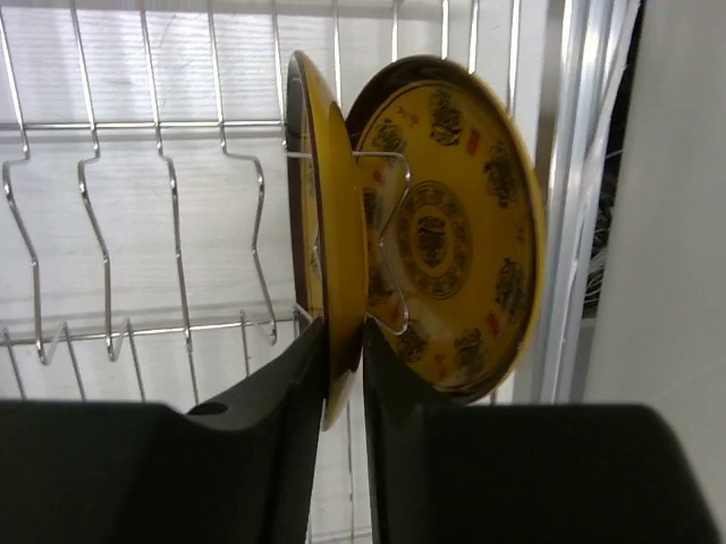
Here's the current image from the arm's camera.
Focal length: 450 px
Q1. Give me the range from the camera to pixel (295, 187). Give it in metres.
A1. Depth: 0.253 metres.

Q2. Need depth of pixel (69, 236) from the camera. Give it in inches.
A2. Estimated at 9.7 inches.

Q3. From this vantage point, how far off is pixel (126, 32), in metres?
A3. Looks like 0.224 metres.

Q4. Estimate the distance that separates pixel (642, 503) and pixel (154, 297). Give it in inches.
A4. I get 10.9 inches.

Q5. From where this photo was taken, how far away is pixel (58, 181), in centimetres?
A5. About 23.8 centimetres from the camera.

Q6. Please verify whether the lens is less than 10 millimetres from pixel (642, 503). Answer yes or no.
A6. no

